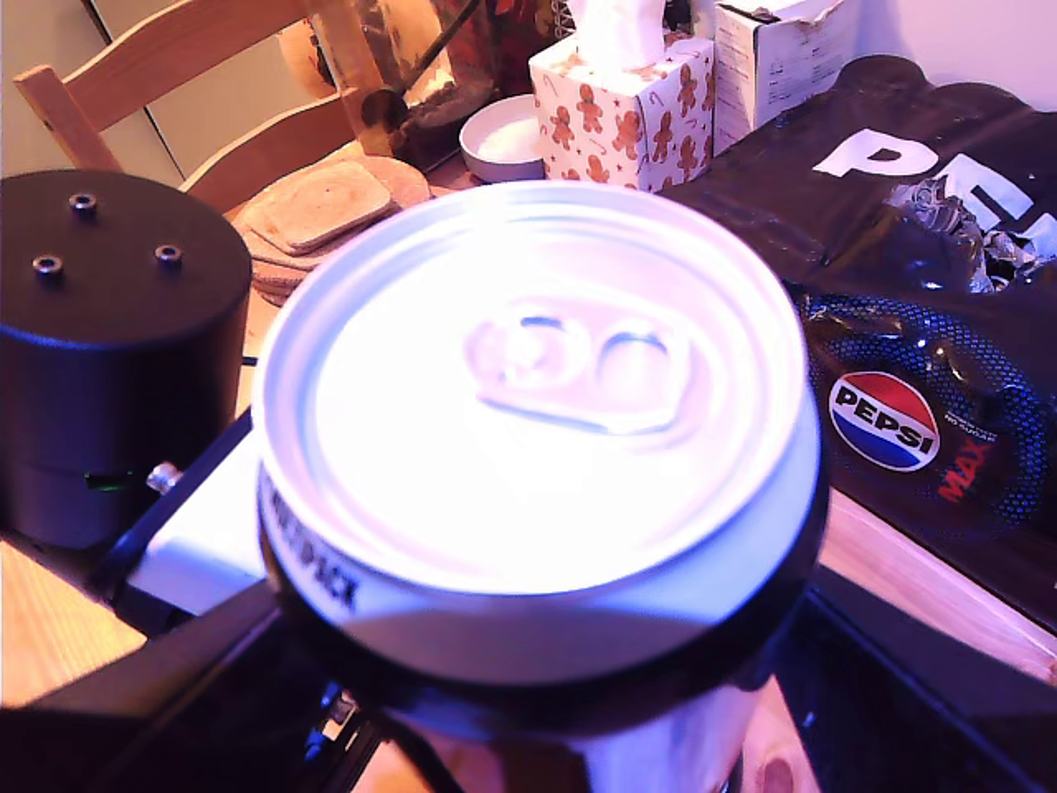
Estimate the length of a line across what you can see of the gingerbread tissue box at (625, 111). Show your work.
Physical size ≈ 14.4 cm
Edges: (538, 110), (713, 113)
Size in the image = √((713 - 538)² + (113 - 110)²) = 175 px
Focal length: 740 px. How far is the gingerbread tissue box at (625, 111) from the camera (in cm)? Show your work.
Depth = focal length × physical size / size in the image = 740 × 14.4 / 175 = 60.9 cm
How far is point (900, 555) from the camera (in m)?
0.41
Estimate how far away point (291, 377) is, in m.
0.09
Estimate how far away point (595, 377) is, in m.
0.08
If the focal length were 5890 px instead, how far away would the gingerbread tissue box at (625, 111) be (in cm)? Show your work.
Depth = focal length × physical size / size in the image = 5890 × 14.4 / 175 = 484.7 cm
